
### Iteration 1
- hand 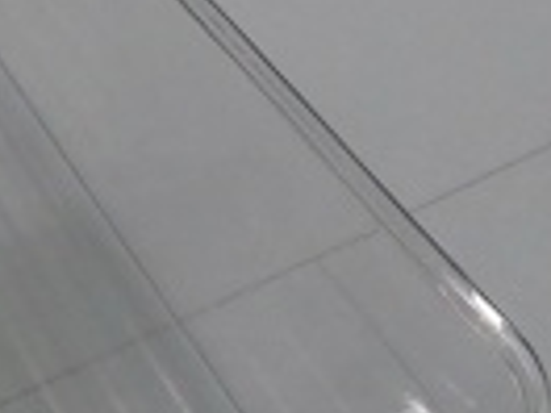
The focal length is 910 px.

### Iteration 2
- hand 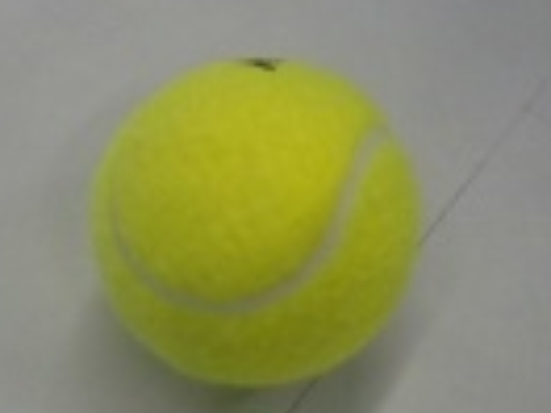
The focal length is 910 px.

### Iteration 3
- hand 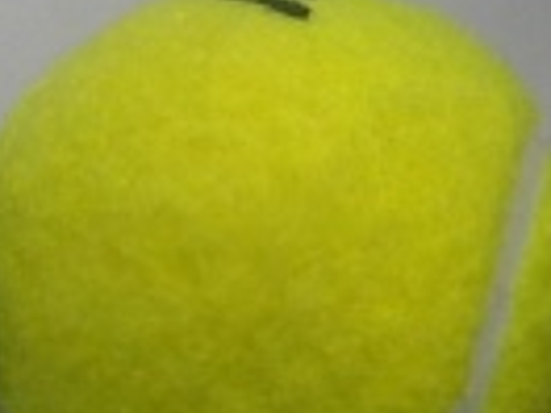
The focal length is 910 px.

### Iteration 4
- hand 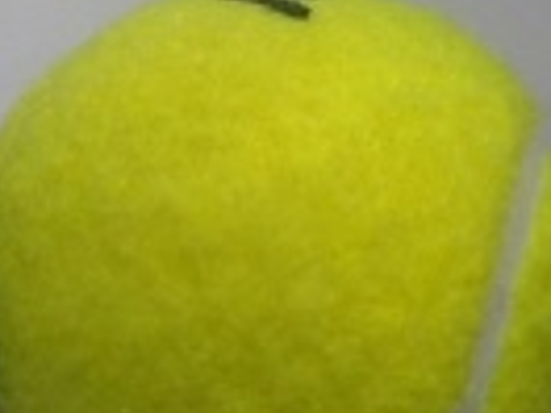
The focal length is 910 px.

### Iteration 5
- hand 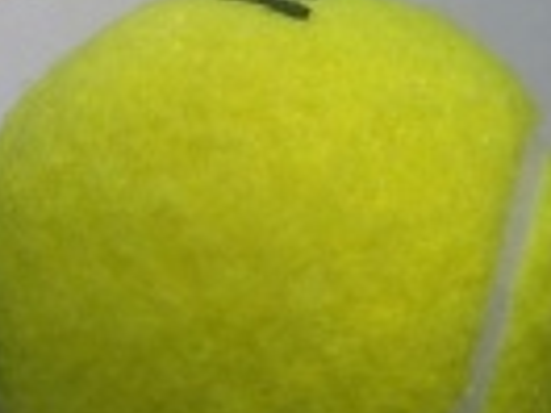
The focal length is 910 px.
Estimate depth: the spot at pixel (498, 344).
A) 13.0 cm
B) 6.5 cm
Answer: B) 6.5 cm
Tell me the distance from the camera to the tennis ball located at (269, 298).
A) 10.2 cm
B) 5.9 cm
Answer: B) 5.9 cm
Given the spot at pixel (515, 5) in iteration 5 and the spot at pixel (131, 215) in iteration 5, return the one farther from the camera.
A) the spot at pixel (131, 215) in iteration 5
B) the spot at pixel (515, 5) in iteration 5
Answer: B) the spot at pixel (515, 5) in iteration 5
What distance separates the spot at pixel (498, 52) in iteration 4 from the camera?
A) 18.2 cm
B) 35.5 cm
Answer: B) 35.5 cm
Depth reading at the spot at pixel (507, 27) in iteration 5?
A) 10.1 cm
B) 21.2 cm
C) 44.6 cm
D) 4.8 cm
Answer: C) 44.6 cm
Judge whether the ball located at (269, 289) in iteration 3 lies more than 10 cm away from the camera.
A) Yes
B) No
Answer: B) No
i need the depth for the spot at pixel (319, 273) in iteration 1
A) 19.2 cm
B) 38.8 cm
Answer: A) 19.2 cm
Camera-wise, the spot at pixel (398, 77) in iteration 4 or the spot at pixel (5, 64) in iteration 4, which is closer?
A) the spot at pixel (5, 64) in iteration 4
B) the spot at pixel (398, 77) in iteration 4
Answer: B) the spot at pixel (398, 77) in iteration 4
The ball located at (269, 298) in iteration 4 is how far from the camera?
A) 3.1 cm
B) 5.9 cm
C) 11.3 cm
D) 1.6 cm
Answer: B) 5.9 cm
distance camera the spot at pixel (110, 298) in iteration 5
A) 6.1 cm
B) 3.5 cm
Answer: A) 6.1 cm
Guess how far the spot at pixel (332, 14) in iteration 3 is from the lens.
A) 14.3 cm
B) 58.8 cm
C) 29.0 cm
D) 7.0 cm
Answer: D) 7.0 cm
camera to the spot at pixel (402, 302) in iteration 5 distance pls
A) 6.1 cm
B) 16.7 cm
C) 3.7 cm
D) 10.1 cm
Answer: A) 6.1 cm
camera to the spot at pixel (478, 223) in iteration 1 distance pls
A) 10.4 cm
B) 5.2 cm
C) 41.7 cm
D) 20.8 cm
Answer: D) 20.8 cm
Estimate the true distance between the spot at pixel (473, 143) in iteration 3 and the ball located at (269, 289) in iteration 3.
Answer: 1.9 cm.
